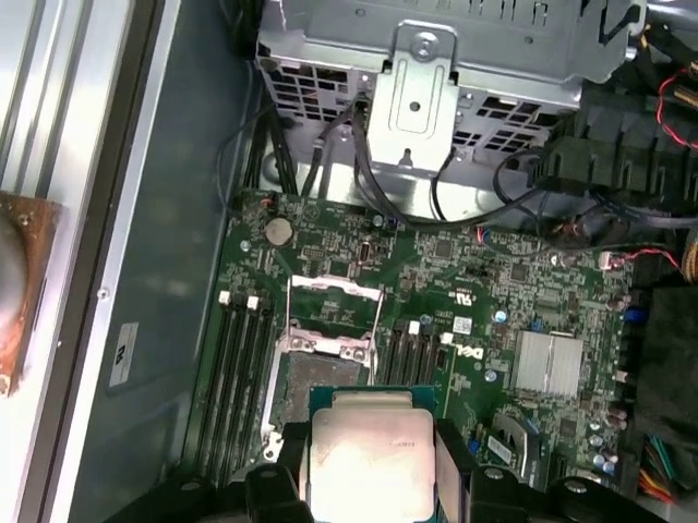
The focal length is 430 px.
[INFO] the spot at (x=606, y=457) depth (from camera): 30.5 centimeters.
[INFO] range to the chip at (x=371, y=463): 14.6 centimeters.
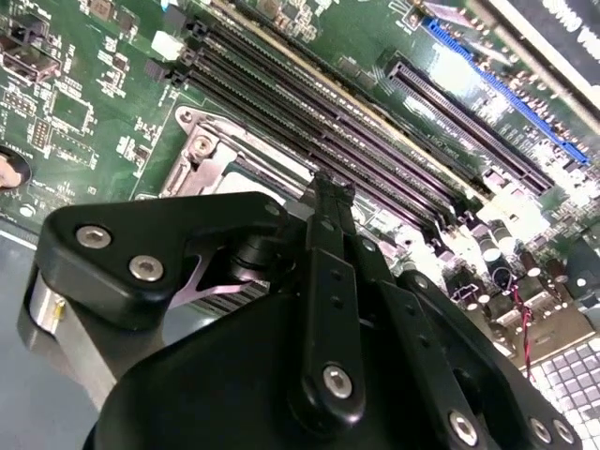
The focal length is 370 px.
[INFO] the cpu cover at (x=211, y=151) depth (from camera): 16.7 centimeters.
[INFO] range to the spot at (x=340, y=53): 14.3 centimeters.
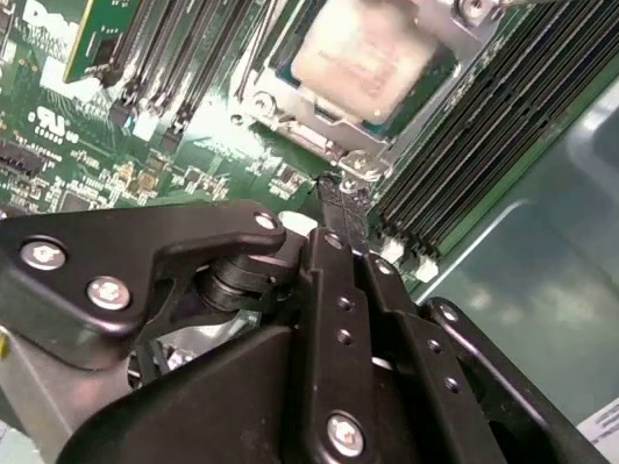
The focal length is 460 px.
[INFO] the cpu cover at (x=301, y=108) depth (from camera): 18.0 centimeters.
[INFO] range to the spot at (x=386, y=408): 8.2 centimeters.
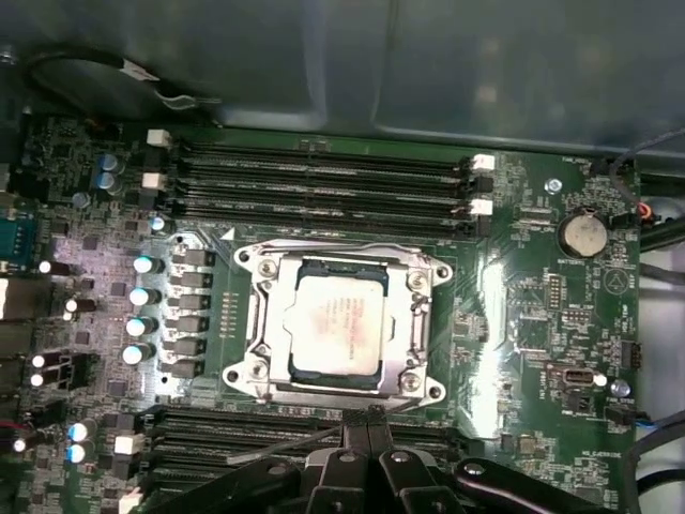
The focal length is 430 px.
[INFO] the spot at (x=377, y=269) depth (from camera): 19.8 centimeters.
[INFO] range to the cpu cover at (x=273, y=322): 19.3 centimeters.
